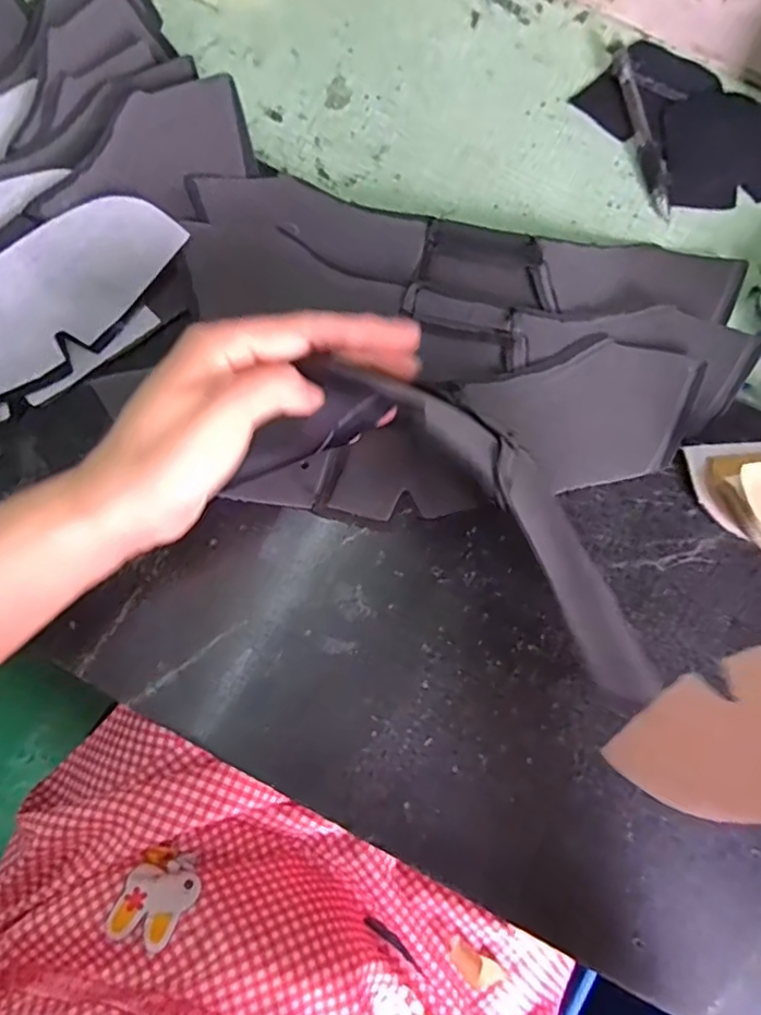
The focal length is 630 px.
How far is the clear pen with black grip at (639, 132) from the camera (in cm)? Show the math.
Endpoints: (614, 50), (668, 218)
Actual size ≈ 11.3 cm
Size in the image = sqrt((668 - 614)^2 + (218 - 50)^2) = 176 px
Distance = focal length * actual size / size in the image = 630 * 11.3 / 176 = 40.4 cm
